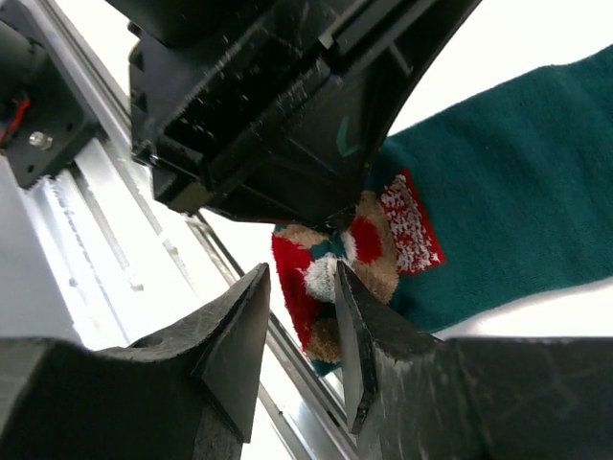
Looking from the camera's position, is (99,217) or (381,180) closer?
(381,180)

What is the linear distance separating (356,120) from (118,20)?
0.893ft

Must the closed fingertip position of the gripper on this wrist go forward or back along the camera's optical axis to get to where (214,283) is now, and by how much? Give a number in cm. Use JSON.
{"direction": "forward", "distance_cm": 4.1}

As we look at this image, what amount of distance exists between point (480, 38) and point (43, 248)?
0.276 metres

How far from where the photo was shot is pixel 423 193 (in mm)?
145

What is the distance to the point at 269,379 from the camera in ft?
0.547

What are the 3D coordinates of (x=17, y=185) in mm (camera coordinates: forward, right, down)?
(267, -213, -31)

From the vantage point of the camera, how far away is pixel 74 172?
0.838 ft

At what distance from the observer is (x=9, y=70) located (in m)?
0.262

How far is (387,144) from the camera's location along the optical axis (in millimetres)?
158

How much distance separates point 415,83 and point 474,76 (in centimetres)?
9.6

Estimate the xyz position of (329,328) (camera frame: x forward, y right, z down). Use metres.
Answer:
(0.143, 0.005, 0.038)

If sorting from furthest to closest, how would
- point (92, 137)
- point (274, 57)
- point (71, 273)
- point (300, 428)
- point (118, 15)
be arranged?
point (118, 15) > point (92, 137) > point (71, 273) > point (300, 428) > point (274, 57)

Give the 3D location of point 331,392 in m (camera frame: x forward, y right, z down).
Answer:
(0.159, 0.007, 0.070)

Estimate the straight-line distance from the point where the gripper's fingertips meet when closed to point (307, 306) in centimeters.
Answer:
1.3

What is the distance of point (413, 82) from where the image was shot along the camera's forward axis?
3.78 inches

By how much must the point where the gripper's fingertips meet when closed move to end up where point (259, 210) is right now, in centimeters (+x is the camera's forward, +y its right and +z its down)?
(-3.0, -1.2, -2.4)

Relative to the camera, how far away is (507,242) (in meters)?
0.135

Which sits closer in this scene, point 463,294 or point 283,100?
point 283,100

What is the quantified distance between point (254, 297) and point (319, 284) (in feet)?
0.109

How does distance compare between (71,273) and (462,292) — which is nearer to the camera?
(462,292)

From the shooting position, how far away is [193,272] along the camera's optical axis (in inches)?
7.72

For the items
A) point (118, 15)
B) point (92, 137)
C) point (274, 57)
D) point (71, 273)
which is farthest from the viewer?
point (118, 15)

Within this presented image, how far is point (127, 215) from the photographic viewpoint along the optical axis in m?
0.223

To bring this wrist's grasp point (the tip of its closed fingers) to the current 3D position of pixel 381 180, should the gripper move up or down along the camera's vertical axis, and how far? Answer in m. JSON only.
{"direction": "up", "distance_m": 0.039}

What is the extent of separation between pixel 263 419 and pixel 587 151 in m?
0.168

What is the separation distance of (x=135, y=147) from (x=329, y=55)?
4.4 cm
